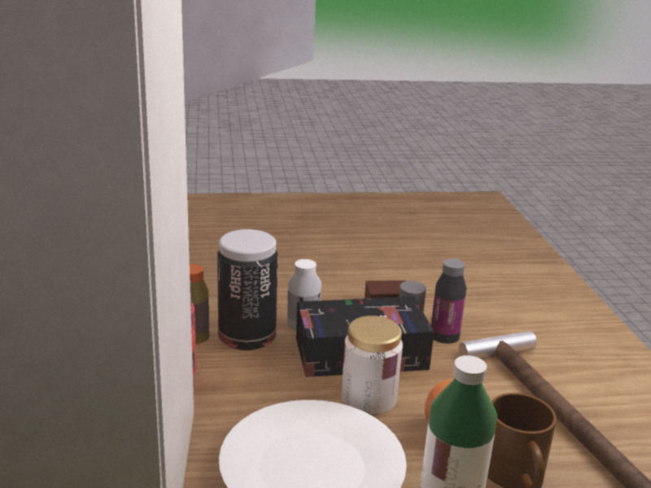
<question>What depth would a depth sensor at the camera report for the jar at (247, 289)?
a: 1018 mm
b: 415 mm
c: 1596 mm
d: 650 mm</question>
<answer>a</answer>
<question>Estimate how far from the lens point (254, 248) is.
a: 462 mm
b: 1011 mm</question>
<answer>b</answer>
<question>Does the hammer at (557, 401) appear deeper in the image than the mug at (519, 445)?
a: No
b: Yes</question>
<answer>b</answer>
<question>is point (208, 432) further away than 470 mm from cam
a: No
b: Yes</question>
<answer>b</answer>
